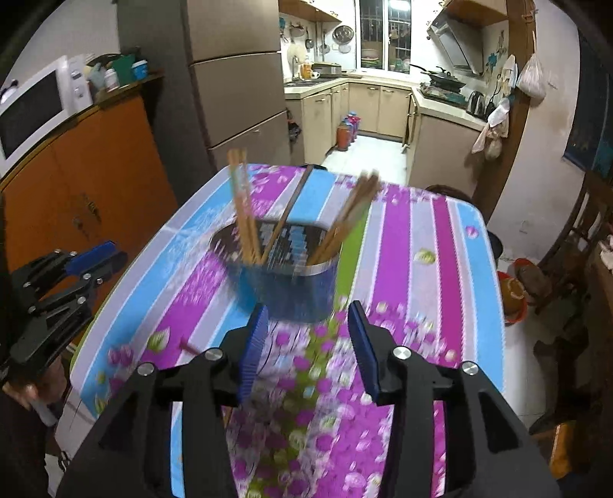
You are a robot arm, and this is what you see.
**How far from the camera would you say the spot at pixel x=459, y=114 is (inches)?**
around 44.8 in

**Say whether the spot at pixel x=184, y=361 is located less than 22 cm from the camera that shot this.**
no

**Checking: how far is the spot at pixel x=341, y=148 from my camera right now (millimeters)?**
around 2476 mm

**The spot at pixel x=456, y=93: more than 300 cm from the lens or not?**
no

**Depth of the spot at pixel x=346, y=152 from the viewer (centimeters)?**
around 242.2 cm

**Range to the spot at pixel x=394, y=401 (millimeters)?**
around 68 mm

